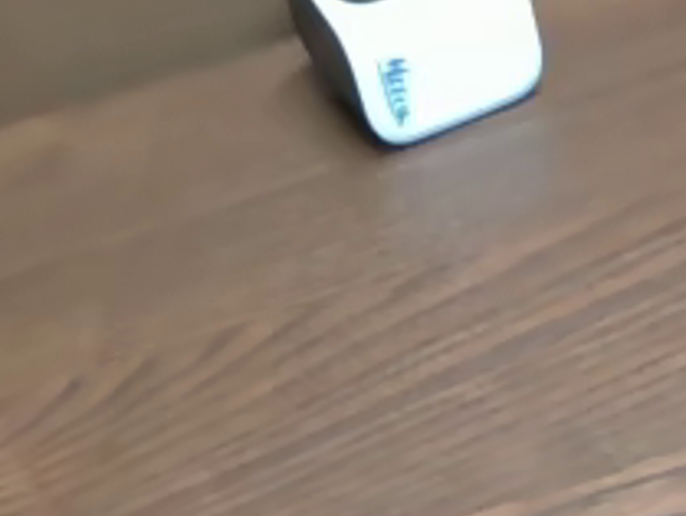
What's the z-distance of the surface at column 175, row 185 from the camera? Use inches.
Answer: Roughly 20.0 in
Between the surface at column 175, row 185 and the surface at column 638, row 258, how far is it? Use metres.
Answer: Roughly 0.223 m
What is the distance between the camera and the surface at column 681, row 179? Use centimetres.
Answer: Roughly 42.2 cm
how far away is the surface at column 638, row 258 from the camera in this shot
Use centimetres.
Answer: Roughly 39.1 cm
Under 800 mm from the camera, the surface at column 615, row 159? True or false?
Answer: True
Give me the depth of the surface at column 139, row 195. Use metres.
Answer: Roughly 0.507 m
